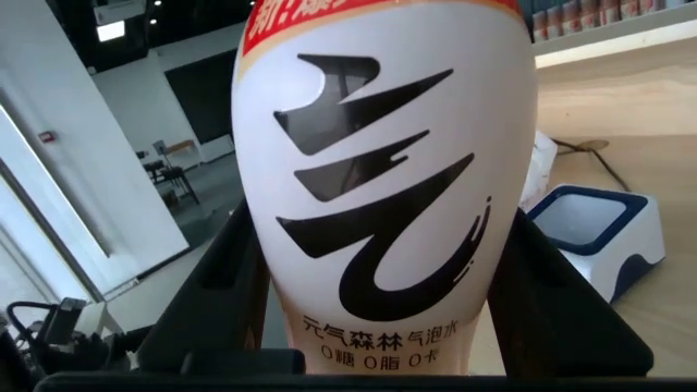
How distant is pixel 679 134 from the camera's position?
0.524 m

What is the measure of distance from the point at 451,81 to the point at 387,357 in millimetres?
64

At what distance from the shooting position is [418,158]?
64mm

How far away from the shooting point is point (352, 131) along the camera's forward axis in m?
0.063

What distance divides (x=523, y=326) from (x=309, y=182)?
0.058 m

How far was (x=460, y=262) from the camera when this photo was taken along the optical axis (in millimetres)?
77

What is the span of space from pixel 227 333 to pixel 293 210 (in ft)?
0.089

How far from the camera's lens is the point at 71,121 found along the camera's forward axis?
275.4 centimetres

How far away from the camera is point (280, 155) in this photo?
0.068m

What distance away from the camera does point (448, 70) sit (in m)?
0.060

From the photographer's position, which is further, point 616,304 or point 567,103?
point 567,103

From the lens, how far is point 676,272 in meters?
0.322

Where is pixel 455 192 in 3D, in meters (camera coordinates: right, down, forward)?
(0.021, -0.001, 0.068)

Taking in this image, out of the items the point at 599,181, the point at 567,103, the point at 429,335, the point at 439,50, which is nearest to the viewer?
the point at 439,50

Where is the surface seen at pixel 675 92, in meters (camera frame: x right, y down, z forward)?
(0.477, -0.150, 0.509)

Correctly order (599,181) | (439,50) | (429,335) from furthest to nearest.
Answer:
1. (599,181)
2. (429,335)
3. (439,50)

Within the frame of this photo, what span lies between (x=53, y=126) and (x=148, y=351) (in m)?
3.445

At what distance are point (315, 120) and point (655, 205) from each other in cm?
38.3

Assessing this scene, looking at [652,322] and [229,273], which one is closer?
[229,273]

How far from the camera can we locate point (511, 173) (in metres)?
0.072

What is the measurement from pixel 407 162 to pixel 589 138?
2.335 ft

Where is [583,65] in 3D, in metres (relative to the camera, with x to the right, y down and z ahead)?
(0.401, -0.219, 0.592)

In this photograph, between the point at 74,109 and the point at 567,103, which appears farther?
the point at 74,109
